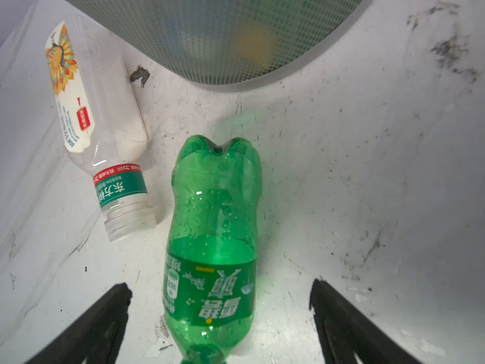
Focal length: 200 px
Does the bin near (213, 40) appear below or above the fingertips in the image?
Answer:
Above
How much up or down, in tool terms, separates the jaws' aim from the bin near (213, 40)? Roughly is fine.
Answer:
10 centimetres up
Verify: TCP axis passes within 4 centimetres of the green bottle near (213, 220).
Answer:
Yep
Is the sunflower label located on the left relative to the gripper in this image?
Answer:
Yep
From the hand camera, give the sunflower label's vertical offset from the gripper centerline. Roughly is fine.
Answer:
7 centimetres up
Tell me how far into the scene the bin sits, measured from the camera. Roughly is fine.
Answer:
About 11 centimetres
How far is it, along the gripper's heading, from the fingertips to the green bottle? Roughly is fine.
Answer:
About 3 centimetres
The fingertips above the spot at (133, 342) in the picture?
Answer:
Yep
